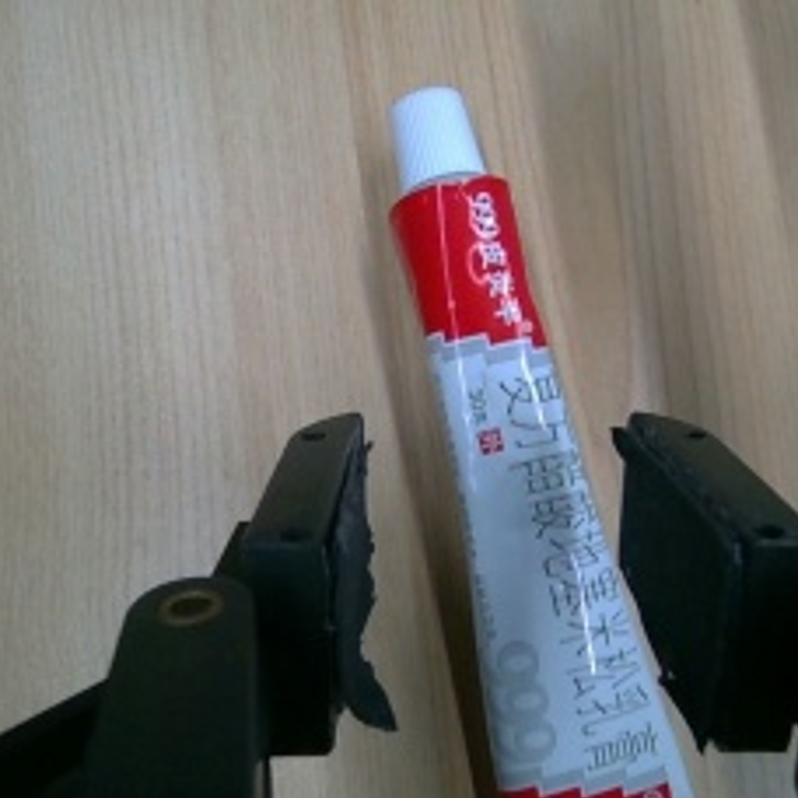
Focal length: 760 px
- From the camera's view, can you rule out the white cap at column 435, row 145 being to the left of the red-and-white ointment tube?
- No
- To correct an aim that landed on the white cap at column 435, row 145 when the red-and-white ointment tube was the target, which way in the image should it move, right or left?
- Right
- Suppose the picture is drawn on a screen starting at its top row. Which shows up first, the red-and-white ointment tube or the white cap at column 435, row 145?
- The white cap
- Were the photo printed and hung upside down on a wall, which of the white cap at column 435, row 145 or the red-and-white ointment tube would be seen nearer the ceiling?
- The red-and-white ointment tube
